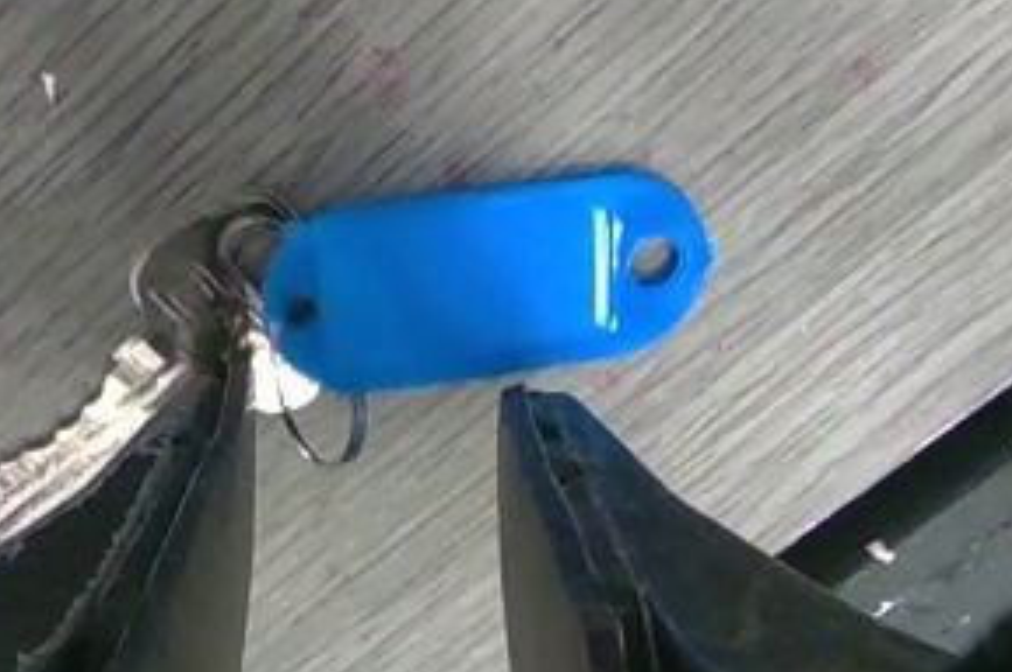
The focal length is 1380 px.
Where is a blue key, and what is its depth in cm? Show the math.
Pixel: (484, 281)
Opposite edges: (264, 312), (711, 252)
Size in pixels = √((711 - 264)² + (312 - 252)²) = 451 px
Real size ≈ 4.9 cm
Distance from the camera = focal length · real size / size in pixels = 1380 · 4.9 / 451 = 15.0 cm
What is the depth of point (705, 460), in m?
0.17
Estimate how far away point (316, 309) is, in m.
0.15
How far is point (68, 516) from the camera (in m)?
0.10
